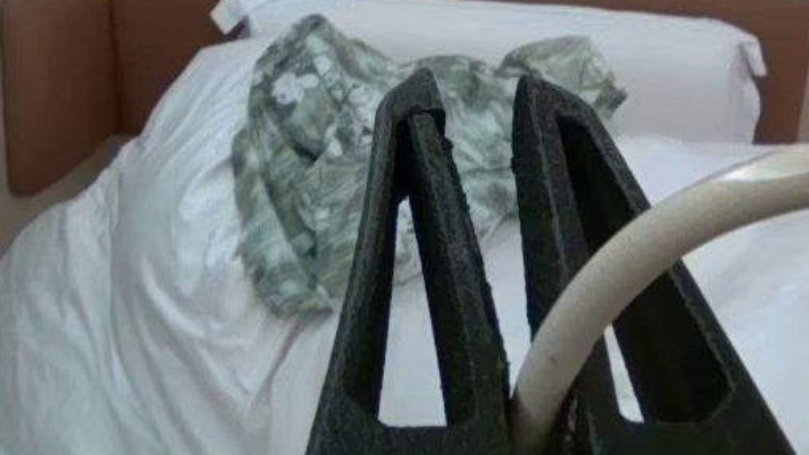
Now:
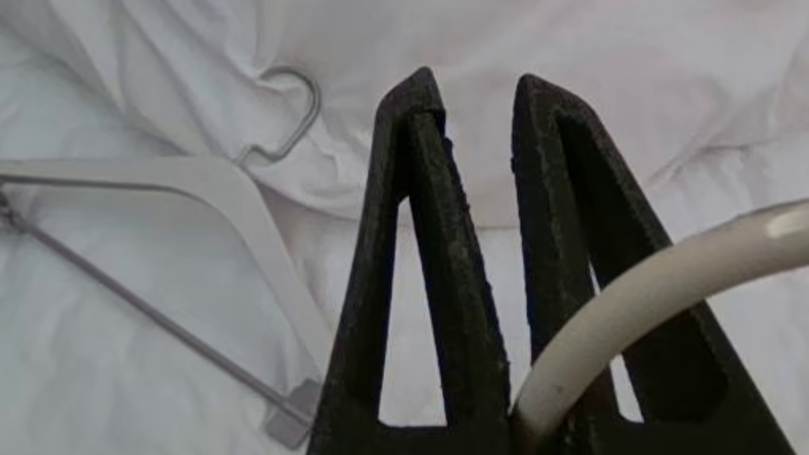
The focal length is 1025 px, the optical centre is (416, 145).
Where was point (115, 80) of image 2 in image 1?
out of view
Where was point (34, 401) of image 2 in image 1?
out of view
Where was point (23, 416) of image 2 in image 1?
out of view
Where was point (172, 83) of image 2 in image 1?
out of view
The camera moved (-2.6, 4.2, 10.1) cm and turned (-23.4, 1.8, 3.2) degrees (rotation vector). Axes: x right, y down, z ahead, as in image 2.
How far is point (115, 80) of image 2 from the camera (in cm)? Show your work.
In image 1: out of view, so can't triangulate
Depth by eye ≈ 92.4 cm
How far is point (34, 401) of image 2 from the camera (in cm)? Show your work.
In image 1: out of view, so can't triangulate
Depth by eye ≈ 76.8 cm
